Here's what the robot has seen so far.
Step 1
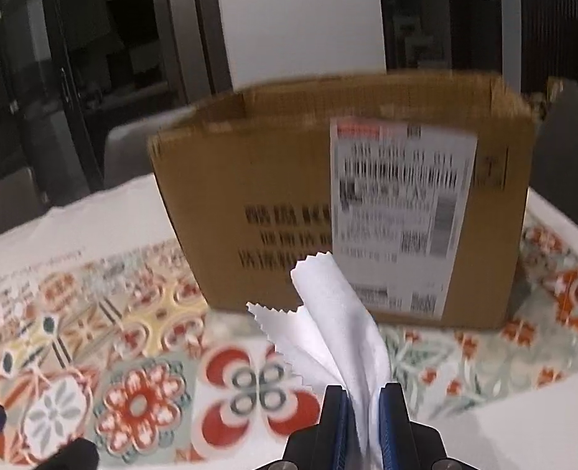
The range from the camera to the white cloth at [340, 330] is 14.0 cm.
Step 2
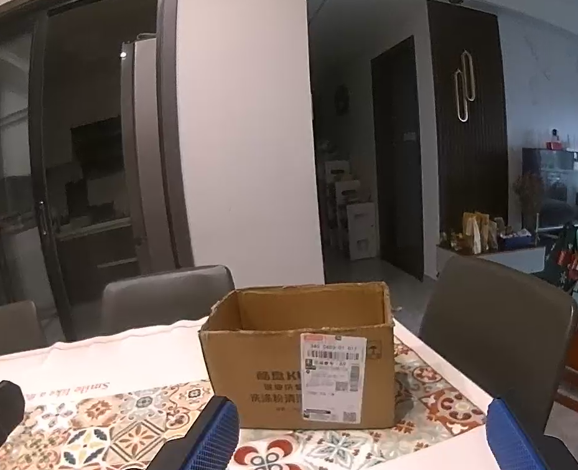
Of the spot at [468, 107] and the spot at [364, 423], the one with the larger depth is the spot at [468, 107].
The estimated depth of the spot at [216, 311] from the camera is 50.9 cm.
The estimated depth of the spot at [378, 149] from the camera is 365.6 cm.
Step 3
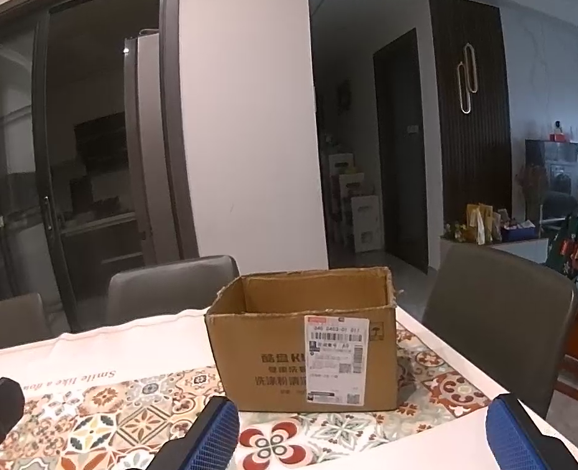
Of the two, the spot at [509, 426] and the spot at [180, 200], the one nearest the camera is the spot at [509, 426].
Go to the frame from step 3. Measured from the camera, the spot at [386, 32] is 313.3 cm away.
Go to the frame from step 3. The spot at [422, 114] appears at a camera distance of 279.9 cm.
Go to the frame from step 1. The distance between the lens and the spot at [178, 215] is 26.1 cm.
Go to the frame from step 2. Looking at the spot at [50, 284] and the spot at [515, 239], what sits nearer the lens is the spot at [50, 284].
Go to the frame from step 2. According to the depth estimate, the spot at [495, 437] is 9.1 cm from the camera.
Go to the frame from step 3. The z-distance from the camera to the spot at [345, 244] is 399.6 cm.
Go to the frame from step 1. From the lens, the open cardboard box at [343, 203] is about 21.2 cm away.
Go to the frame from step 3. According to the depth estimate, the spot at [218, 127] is 162.1 cm from the camera.
